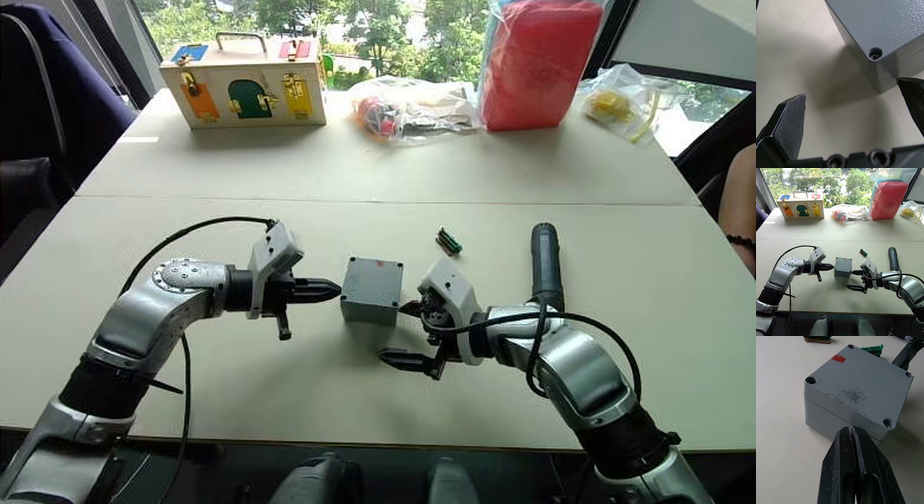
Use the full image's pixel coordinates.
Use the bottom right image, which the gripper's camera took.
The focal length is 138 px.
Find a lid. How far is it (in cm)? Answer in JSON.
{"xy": [865, 381], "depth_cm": 11.0}
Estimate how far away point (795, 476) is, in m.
0.120
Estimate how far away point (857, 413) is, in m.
0.092
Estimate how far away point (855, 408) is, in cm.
9.2
